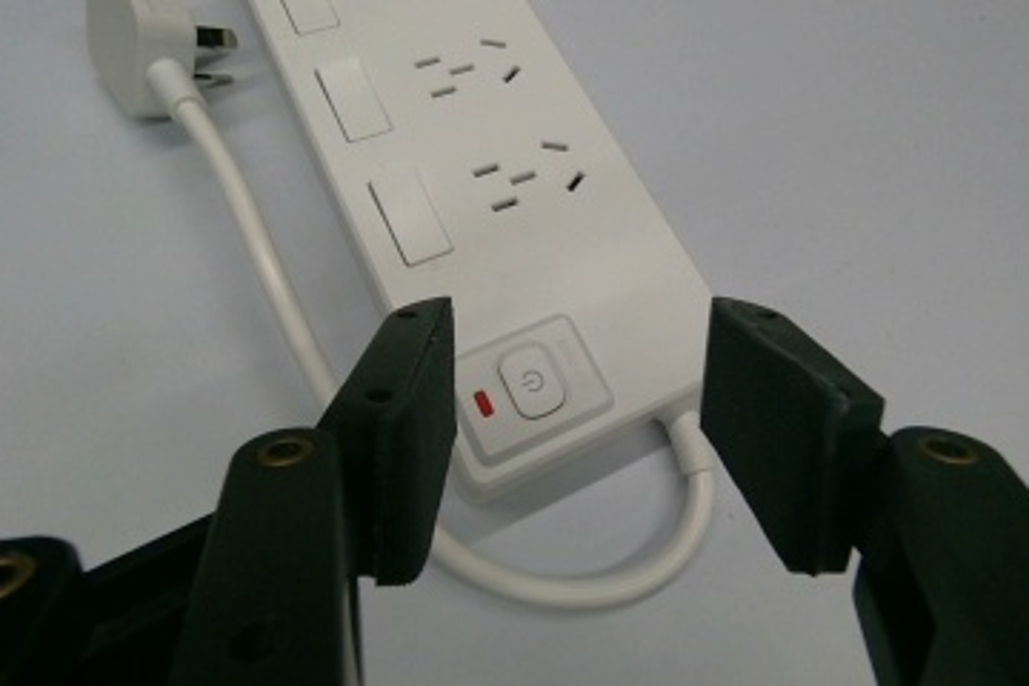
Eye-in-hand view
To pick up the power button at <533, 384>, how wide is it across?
Around 1.4 cm, I'd say.
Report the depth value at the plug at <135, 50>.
Maybe 17.6 cm.
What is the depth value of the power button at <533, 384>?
15.9 cm or so.
